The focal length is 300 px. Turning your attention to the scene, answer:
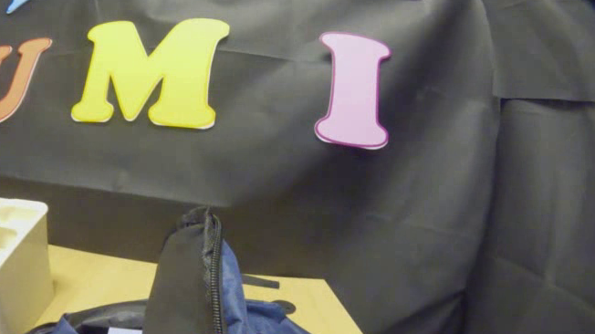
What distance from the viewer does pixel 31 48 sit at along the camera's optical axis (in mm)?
551

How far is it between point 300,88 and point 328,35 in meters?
0.170

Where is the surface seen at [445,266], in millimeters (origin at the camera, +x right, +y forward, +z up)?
(412, 696, -262)

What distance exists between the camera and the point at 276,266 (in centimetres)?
70.5

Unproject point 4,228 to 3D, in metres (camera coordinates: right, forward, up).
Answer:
(-0.453, 0.292, -0.077)

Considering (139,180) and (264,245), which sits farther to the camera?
(264,245)

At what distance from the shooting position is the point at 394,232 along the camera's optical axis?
704mm

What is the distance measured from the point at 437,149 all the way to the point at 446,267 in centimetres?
34.3

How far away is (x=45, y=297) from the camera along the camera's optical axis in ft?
1.111

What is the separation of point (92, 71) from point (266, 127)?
0.472 metres

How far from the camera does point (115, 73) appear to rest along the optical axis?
0.610 meters

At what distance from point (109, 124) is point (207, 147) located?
0.823 feet

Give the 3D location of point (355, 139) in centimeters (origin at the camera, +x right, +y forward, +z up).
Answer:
(12.7, 64.8, 7.2)

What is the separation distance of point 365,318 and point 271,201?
0.456 meters

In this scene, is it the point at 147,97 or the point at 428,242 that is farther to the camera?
the point at 428,242

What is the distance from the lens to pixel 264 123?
0.643 meters

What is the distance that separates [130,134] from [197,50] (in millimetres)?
274

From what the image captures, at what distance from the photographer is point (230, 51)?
0.644 meters

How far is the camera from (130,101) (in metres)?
0.617

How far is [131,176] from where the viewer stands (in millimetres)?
605
